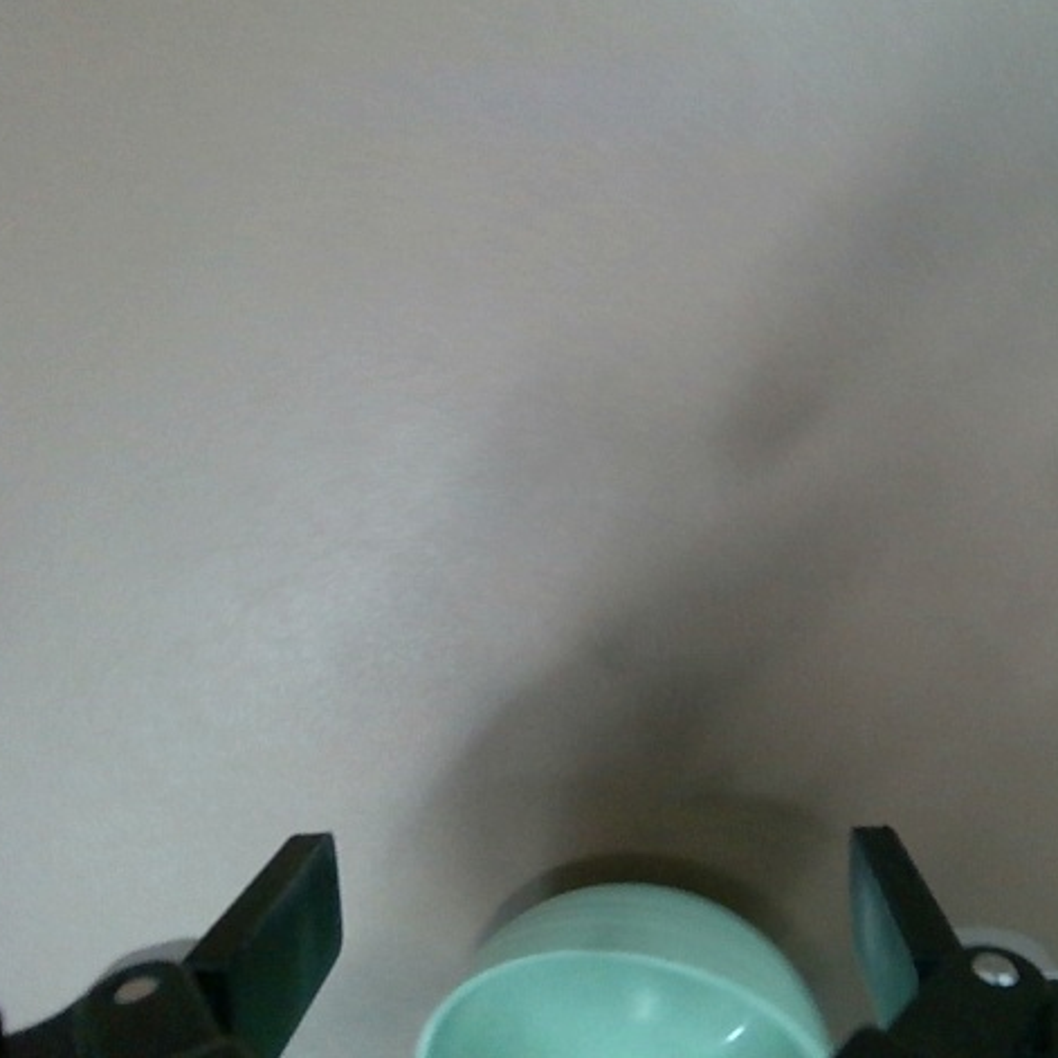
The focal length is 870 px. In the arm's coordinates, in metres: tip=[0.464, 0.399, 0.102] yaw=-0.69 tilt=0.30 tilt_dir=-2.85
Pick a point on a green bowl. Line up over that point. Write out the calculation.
Green bowl: at (616, 991)
Going straight down, the gripper lands at: (674, 596)
Offset right in the image ≈ -0.017 m
Offset up in the image ≈ -0.141 m
Image right, in the arm's axes = (cos(yaw), sin(yaw)) = (cos(-0.69), sin(-0.69)) = (0.771, -0.637)
Image up, in the arm's axes = (-sin(yaw), cos(yaw)) = (0.637, 0.771)
Move = offset right × image right + offset up × image up = -0.017 × (0.771, -0.637) + (-0.141) × (0.637, 0.771) = (-0.103, -0.098) m
Goal = tip + move = (0.464, 0.399) + (-0.103, -0.098) = (0.361, 0.301) m
Distance to move = √((-0.103)² + (-0.098)²) = 0.142 m
Already lined up (within 0.02 m)? 0.142 ≥ 0.02, so no
